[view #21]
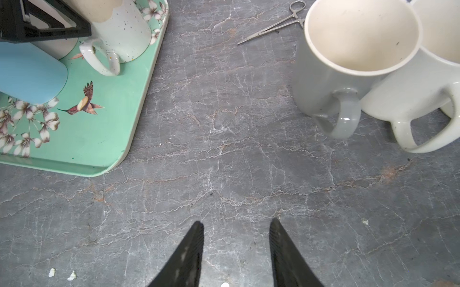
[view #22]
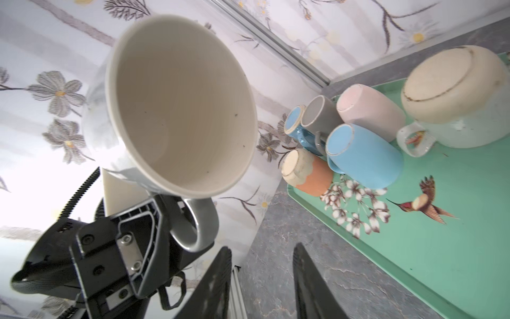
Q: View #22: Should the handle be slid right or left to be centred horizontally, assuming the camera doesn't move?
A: Left.
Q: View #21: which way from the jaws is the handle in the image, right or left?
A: Left.
